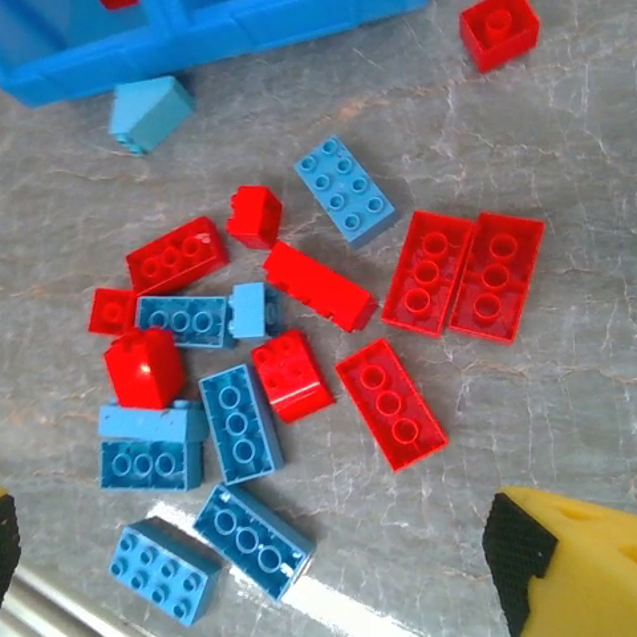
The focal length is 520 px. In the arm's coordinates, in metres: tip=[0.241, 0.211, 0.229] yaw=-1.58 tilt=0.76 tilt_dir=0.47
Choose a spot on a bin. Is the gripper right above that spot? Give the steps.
Bin: pixel (203, 43)
Spot straight below the gripper: (400, 453)
Offset right in the image ≈ -0.105 m
Offset up in the image ≈ 0.257 m
Image right, in the arm's axes = (cos(yaw), sin(yaw)) = (cos(-1.58), sin(-1.58)) = (-0.009, -1.000)
Image up, in the arm's axes = (-sin(yaw), cos(yaw)) = (1.000, -0.009)
Move = offset right * image right + offset up * image up = -0.105 * (-0.009, -1.000) + 0.257 * (1.000, -0.009) = (0.258, 0.103) m
New position = tip + move = (0.241, 0.211) + (0.258, 0.103) = (0.499, 0.314) m
Length of the move = sqrt(0.258^2 + 0.103^2) = 0.278 m
Lined up (within 0.02 m)? 0.278 >= 0.02, so no
